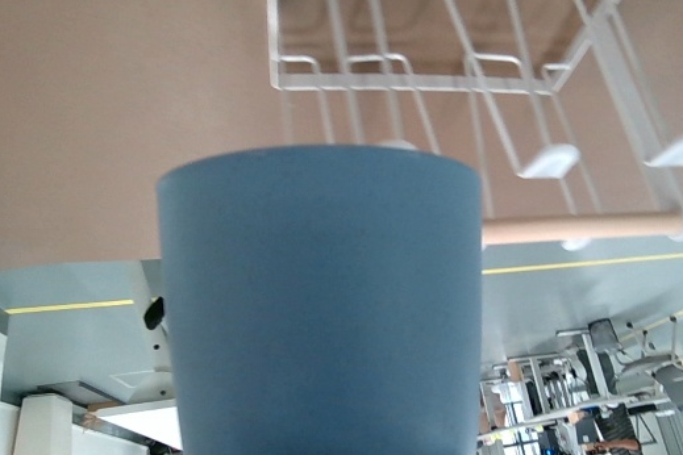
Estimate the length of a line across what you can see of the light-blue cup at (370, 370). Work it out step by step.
True span ≈ 6.1 cm
Endpoints: (174, 370), (478, 370)
Span in pixels = 478 − 174 = 304 px
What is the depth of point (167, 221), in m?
0.10
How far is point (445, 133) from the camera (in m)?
0.46
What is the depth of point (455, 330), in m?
0.10
